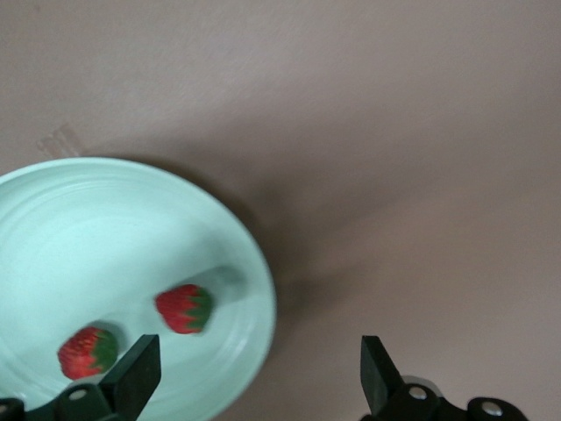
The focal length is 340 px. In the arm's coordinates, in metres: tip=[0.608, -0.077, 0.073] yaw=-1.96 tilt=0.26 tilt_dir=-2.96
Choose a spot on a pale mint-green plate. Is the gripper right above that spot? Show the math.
Pale mint-green plate: pixel (102, 232)
Where the gripper would land: (253, 283)
Offset right in the picture ≈ -0.092 m
Offset up in the picture ≈ 0.037 m
Picture right, in the arm's axes = (cos(yaw), sin(yaw)) = (cos(-1.96), sin(-1.96)) = (-0.379, -0.925)
Picture up, in the arm's axes = (-sin(yaw), cos(yaw)) = (0.925, -0.379)
Move = offset right * picture right + offset up * picture up = -0.092 * (-0.379, -0.925) + 0.037 * (0.925, -0.379) = (0.069, 0.071) m
New position = tip + move = (0.608, -0.077) + (0.069, 0.071) = (0.677, -0.006) m
Distance to move = sqrt(0.069^2 + 0.071^2) = 0.099 m
Lined up (within 0.02 m)? 0.099 >= 0.02, so no
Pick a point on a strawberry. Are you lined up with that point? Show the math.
Strawberry: pixel (88, 354)
Where the gripper would land: (253, 283)
Offset right in the picture ≈ -0.103 m
Offset up in the picture ≈ -0.033 m
Picture right, in the arm's axes = (cos(yaw), sin(yaw)) = (cos(-1.96), sin(-1.96)) = (-0.379, -0.925)
Picture up, in the arm's axes = (-sin(yaw), cos(yaw)) = (0.925, -0.379)
Move = offset right * picture right + offset up * picture up = -0.103 * (-0.379, -0.925) + (-0.033) * (0.925, -0.379) = (0.009, 0.108) m
New position = tip + move = (0.608, -0.077) + (0.009, 0.108) = (0.617, 0.031) m
Distance to move = sqrt(0.009^2 + 0.108^2) = 0.108 m
Lined up (within 0.02 m)? 0.108 >= 0.02, so no
